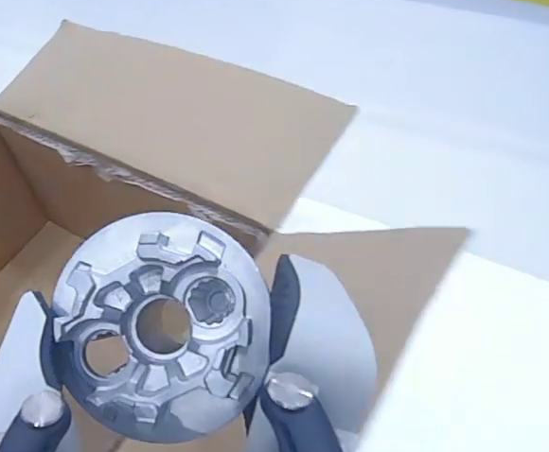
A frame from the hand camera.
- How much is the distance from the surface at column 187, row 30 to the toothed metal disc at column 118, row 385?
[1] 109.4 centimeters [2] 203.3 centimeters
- [2] 203.3 centimeters
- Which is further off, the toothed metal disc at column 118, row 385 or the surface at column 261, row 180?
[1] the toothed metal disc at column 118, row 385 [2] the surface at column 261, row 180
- [2] the surface at column 261, row 180
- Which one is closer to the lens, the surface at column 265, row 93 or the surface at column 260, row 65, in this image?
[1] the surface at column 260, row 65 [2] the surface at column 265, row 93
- [2] the surface at column 265, row 93
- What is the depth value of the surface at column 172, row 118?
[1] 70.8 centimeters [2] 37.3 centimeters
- [2] 37.3 centimeters
